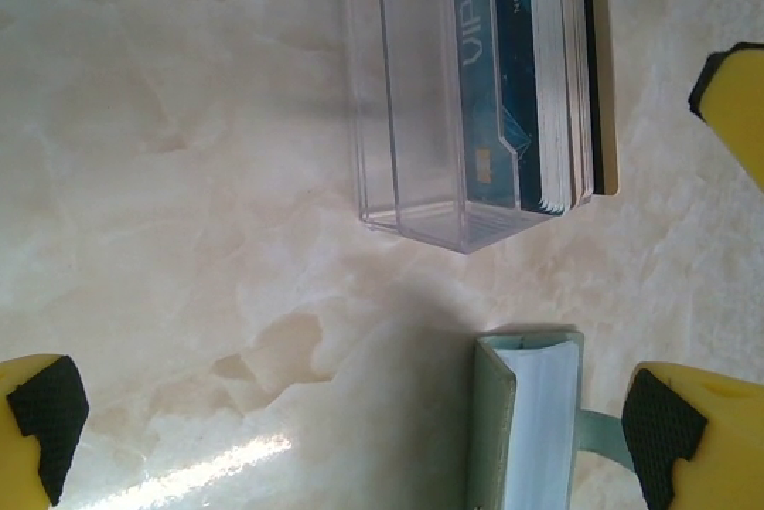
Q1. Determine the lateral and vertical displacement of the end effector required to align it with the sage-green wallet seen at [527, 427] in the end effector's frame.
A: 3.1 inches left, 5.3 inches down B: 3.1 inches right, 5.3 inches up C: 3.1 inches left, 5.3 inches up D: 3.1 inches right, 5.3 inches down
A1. D

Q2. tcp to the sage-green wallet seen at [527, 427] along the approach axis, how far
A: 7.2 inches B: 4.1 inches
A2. B

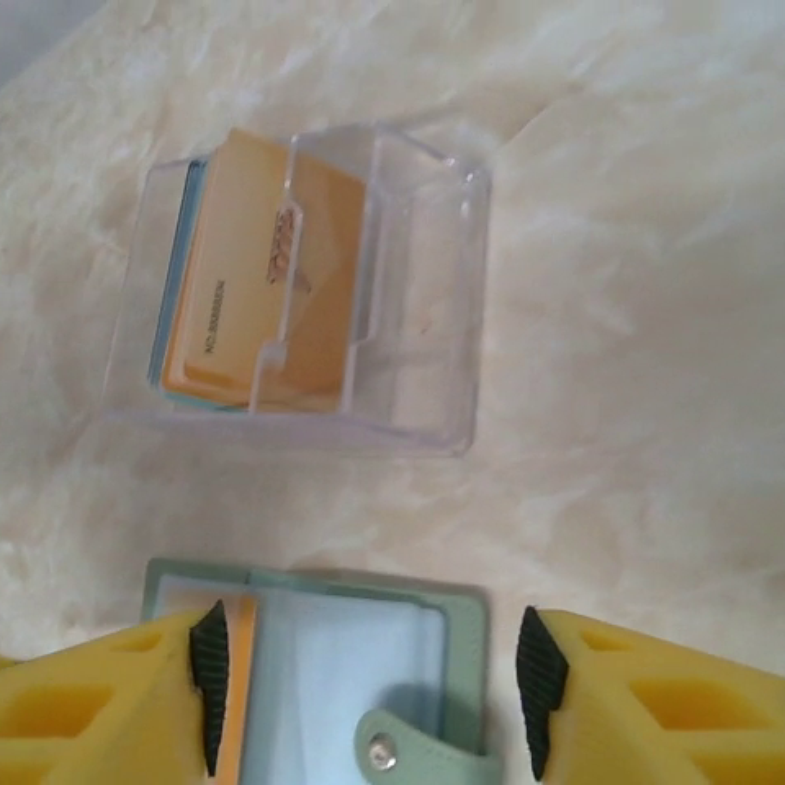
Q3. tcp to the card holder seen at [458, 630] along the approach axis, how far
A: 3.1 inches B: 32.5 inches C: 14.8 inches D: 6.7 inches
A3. A

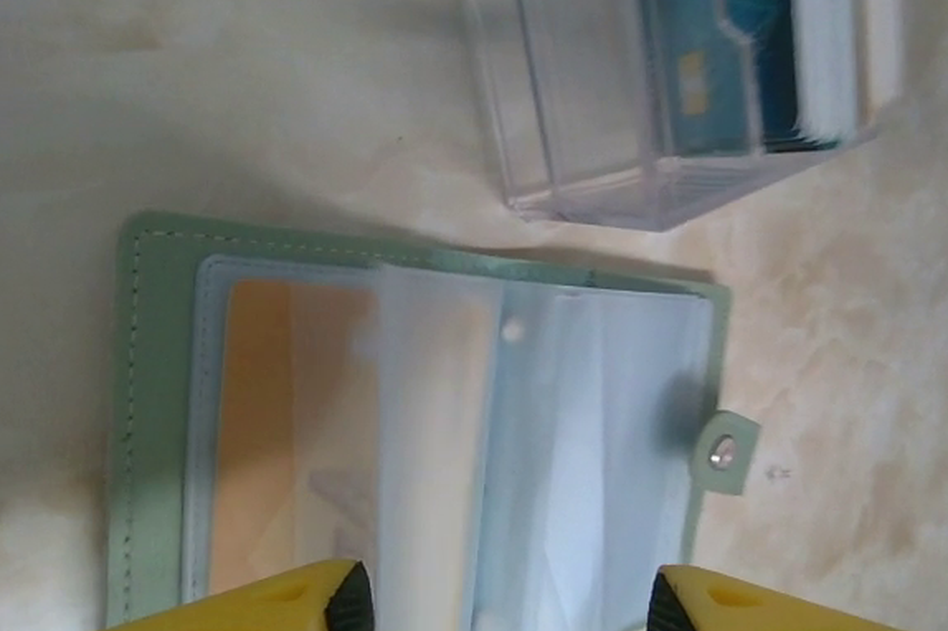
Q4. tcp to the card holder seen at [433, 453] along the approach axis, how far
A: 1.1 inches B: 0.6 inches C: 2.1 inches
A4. C

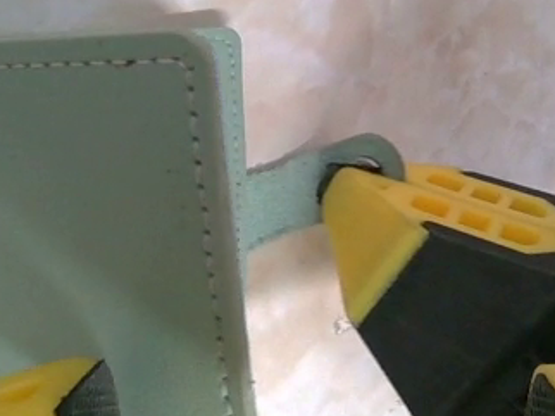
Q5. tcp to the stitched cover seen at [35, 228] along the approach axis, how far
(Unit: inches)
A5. 0.6 inches

